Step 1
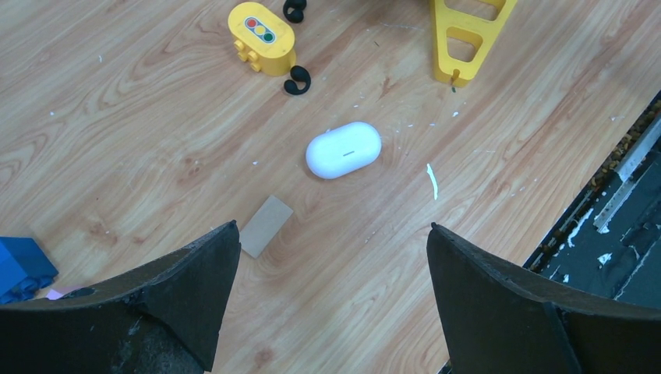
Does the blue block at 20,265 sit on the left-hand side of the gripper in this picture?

yes

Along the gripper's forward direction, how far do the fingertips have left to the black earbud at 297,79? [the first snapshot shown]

193 millimeters

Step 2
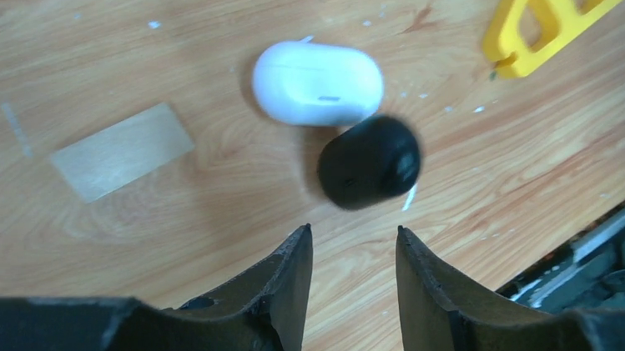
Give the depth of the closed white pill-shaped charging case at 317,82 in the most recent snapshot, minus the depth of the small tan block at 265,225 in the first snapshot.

-107 millimeters

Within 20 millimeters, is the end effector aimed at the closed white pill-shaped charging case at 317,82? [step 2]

no

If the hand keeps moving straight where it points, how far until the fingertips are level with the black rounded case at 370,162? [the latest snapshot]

29 millimeters

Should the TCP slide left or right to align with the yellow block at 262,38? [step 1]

left

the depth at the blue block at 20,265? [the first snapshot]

241 millimeters

